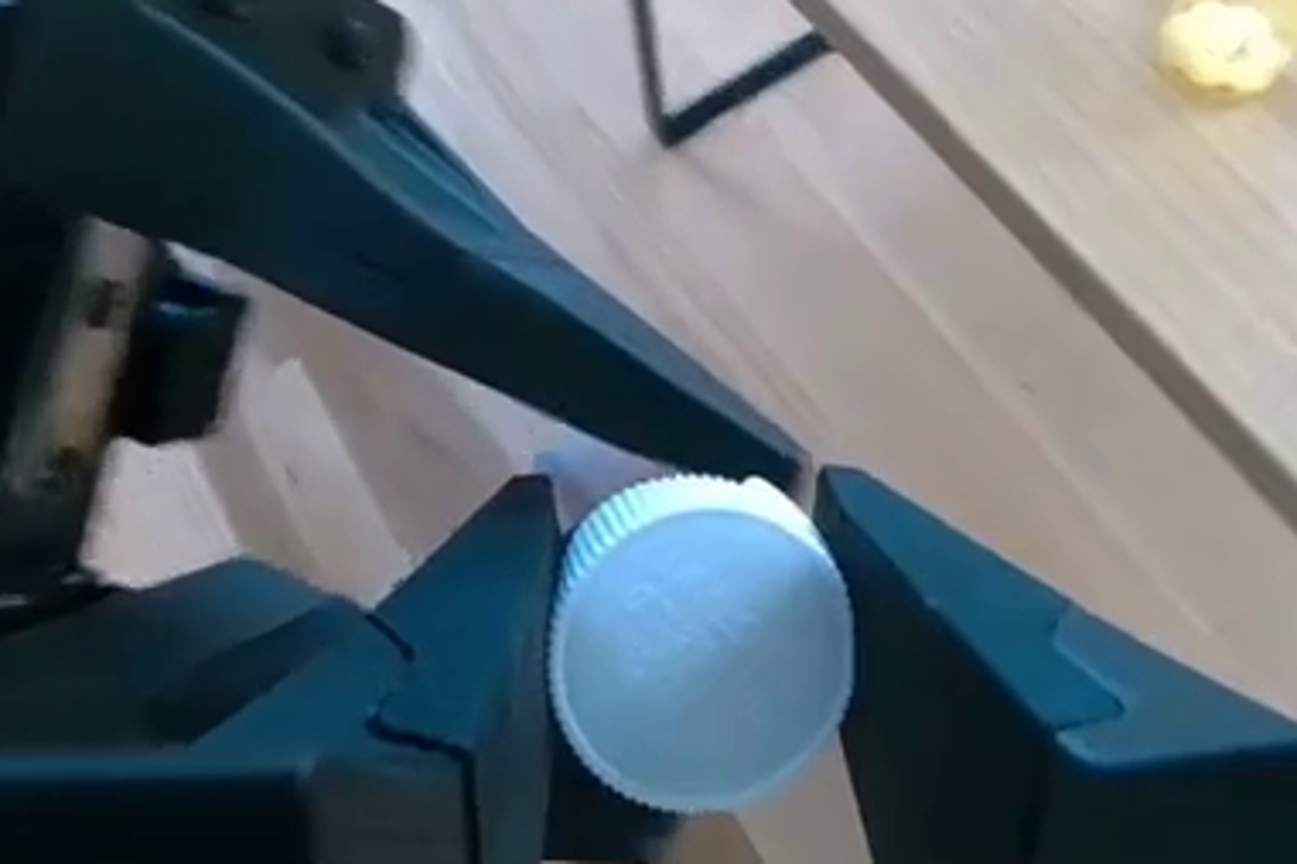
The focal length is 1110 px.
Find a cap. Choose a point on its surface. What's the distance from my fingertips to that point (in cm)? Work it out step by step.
Where the fingertips would meet: at (697, 515), depth: about 10.9 cm
Cap: at (697, 619), depth: about 8.9 cm
Forward = object depth - fingertip depth = 8.9 - 10.9 = -2.0 cm
Right of the fingertips: about -0.2 cm
Down from the fingertips: about 0.5 cm
Straight-line distance = sqrt(forward^2 + right^2 + down^2) = sqrt((-2.0)^2 + (-0.2)^2 + 0.5^2) = 2.1 cm
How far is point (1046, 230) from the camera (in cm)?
20.0
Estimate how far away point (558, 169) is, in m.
0.393
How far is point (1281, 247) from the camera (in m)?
0.192
